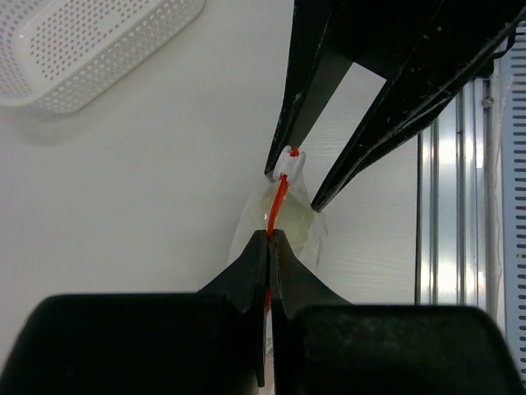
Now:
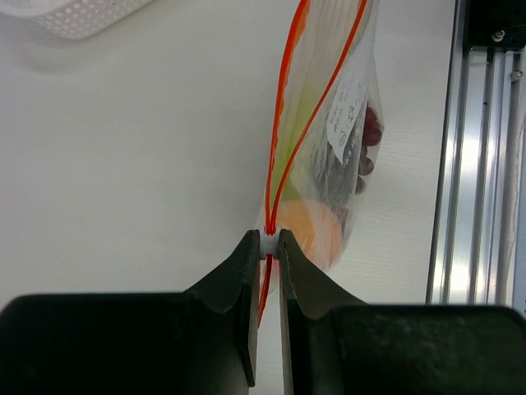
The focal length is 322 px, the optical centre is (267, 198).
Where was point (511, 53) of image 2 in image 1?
[480, 80]
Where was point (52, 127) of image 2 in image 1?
[57, 189]
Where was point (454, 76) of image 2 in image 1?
hidden
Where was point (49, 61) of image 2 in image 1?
[53, 130]
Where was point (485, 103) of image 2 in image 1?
[459, 132]
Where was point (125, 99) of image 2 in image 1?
[118, 159]
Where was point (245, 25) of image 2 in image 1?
[220, 80]
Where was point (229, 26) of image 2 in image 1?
[206, 82]
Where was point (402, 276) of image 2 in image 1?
hidden
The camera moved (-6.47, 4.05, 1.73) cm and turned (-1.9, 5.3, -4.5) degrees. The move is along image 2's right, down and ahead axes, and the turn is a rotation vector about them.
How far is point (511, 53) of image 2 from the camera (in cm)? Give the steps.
Match in image 1: (480, 80)
Lens distortion: small
With the camera's turn undone = (480, 80) rotated by (1.9, -5.3, 4.5) degrees = (450, 90)
Parallax in x = 450 − 511 = -61 px
Pixels from centre = 450 − 267 = 183 px
Depth = (focal length × move right − pixels from centre × move ahead) ÷ parallax = (322 × (-6.47) − 183 × 1.73) ÷ (-61) = (-2083.34 − 316.59) ÷ (-61) = -2399.93 ÷ (-61) = 39.3 cm
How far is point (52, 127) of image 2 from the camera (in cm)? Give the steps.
Match in image 1: (57, 189)
Lens distortion: small
With the camera's turn undone = (57, 189) rotated by (1.9, -5.3, 4.5) degrees = (13, 158)
Parallax in x = 13 − 52 = -39 px
Pixels from centre = 13 − 267 = -254 px
Depth = (focal length × move right − pixels from centre × move ahead) ÷ parallax = (322 × (-6.47) − (-254) × 1.73) ÷ (-39) = (-2083.34 − (-439.42)) ÷ (-39) = -1643.92 ÷ (-39) = 42.2 cm
